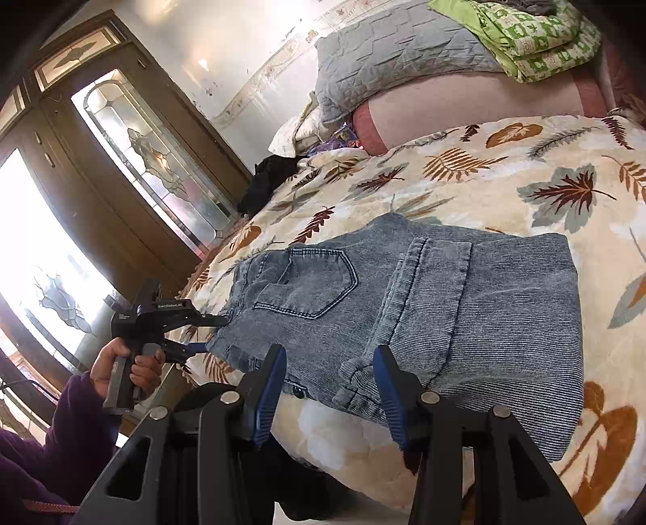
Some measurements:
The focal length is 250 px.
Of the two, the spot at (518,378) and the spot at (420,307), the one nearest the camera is the spot at (518,378).
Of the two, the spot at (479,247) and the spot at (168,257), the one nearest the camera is the spot at (479,247).
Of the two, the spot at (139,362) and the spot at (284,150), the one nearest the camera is the spot at (139,362).
